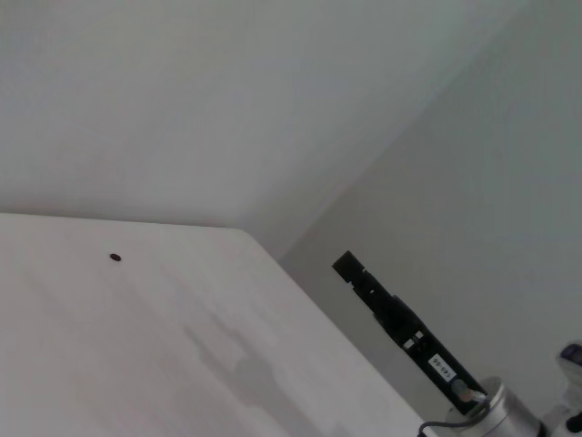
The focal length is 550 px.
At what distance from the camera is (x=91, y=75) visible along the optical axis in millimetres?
418

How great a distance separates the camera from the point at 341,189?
40.09 inches

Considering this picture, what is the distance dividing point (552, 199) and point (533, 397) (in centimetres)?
34.1

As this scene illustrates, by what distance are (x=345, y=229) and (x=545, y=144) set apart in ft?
1.236

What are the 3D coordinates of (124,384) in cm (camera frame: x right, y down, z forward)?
(-12.2, 12.5, 42.5)

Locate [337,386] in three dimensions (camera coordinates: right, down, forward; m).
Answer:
(0.066, 0.206, 0.692)

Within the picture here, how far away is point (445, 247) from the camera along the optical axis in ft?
3.304

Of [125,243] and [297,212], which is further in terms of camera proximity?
[297,212]

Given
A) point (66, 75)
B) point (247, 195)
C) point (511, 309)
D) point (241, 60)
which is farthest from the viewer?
point (511, 309)

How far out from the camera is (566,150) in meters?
0.947

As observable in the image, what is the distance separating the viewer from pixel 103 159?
490 millimetres

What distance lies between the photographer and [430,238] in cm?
101.5

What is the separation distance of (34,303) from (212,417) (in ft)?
0.567

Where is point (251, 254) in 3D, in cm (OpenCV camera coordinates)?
(-5.0, 5.0, 82.2)

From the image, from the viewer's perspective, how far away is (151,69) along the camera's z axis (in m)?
0.455

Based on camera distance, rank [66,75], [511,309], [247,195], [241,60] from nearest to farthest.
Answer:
[66,75] → [241,60] → [247,195] → [511,309]

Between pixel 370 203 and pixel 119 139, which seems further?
pixel 370 203

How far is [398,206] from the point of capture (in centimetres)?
103.4

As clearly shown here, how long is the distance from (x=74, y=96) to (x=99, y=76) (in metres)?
0.024

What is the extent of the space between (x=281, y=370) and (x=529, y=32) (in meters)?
0.737

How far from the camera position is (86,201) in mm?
528

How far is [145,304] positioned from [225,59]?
238mm

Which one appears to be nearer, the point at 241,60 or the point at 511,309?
the point at 241,60
